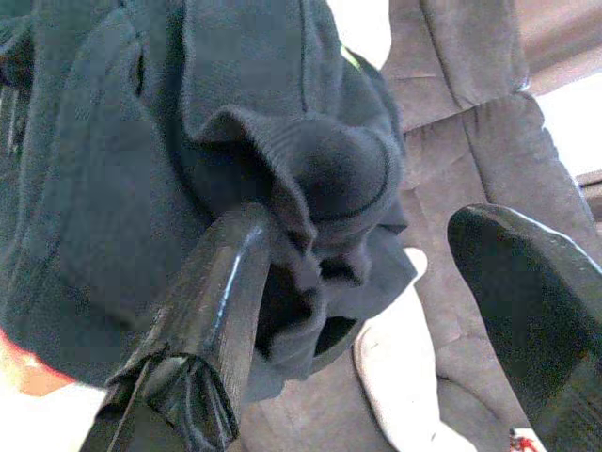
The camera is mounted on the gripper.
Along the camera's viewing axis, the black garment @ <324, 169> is 9.3 centimetres out.
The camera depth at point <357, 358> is 73.6 centimetres.
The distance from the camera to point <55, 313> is 8.8 centimetres.
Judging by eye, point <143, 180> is 9.0 centimetres from the camera.
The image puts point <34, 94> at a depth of 8.7 centimetres.
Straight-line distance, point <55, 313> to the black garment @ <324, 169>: 7.1 centimetres.
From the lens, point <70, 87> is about 8.6 centimetres away.
